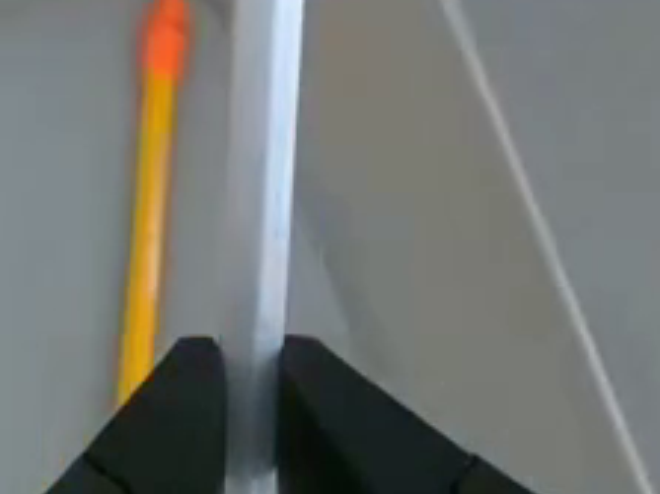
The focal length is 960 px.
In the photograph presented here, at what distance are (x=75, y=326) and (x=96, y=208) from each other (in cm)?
2.8

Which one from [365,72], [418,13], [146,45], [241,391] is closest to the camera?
[241,391]

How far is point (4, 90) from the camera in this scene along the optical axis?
0.692 ft

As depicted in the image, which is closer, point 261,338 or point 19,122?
point 261,338

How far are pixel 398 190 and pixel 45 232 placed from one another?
0.259 ft

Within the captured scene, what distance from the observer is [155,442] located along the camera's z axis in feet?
0.251

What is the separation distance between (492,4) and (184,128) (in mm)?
580

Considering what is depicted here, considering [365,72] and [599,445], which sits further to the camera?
[365,72]

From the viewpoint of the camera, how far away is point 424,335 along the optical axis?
0.696ft

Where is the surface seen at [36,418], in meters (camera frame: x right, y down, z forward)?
(-0.065, 0.038, 0.207)

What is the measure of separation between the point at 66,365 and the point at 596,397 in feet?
0.362

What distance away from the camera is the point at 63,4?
0.689 ft

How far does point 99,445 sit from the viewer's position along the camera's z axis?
2.98 inches

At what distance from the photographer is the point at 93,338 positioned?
0.699 ft

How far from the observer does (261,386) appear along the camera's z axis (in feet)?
0.338

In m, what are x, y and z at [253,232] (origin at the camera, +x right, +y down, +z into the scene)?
(-0.008, -0.002, 0.102)

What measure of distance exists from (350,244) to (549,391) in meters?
0.064

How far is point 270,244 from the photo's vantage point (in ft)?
0.337

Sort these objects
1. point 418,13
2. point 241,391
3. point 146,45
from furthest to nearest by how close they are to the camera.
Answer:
point 146,45, point 418,13, point 241,391

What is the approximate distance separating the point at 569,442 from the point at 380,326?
0.059m

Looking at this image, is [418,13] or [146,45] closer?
[418,13]

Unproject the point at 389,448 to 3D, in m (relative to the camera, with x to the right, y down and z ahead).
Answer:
(0.004, 0.016, 0.080)

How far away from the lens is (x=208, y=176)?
226 millimetres
